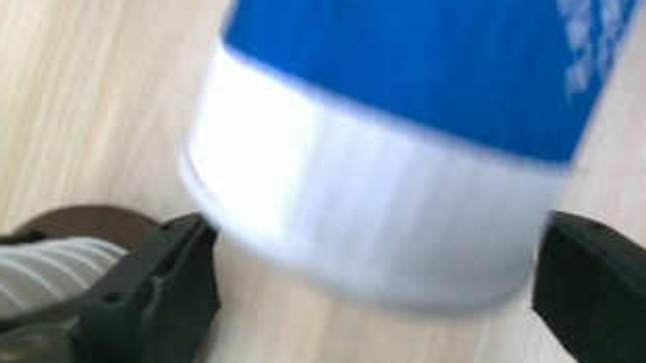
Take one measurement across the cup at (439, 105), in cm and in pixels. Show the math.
Real span ≈ 5.7 cm
Endpoints: (225, 27), (574, 154)
Span in pixels = √((574 - 225)² + (154 - 27)²) = 371 px
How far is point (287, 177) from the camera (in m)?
0.062
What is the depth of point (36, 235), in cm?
19.9
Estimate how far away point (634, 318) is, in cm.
6.1
